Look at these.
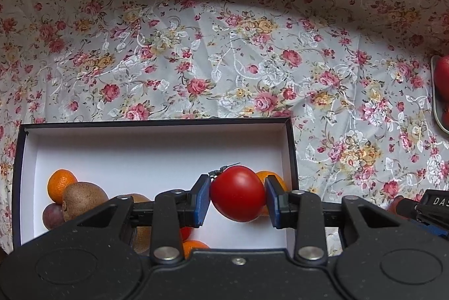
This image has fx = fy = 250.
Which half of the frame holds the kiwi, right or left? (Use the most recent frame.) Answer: left
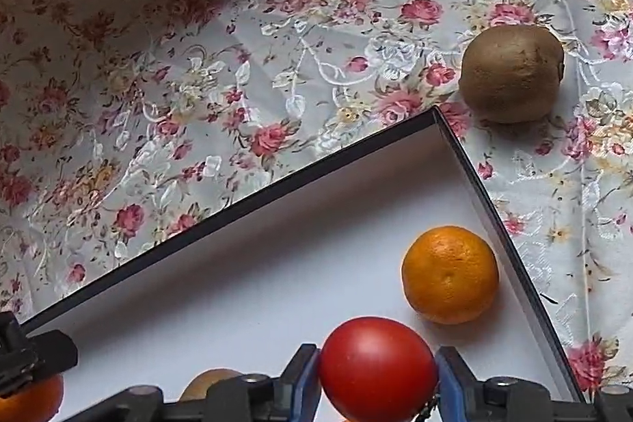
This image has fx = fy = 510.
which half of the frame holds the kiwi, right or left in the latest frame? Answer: right
